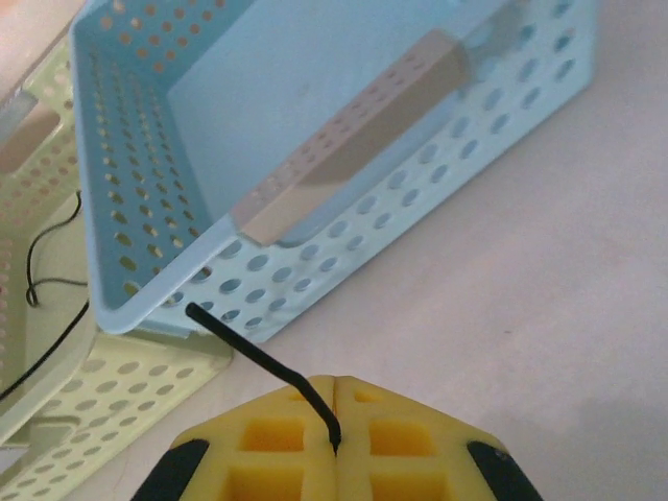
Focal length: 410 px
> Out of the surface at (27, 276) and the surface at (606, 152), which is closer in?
The surface at (606, 152)
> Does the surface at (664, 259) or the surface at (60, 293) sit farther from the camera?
The surface at (60, 293)
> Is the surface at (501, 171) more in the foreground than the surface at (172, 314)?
Nope
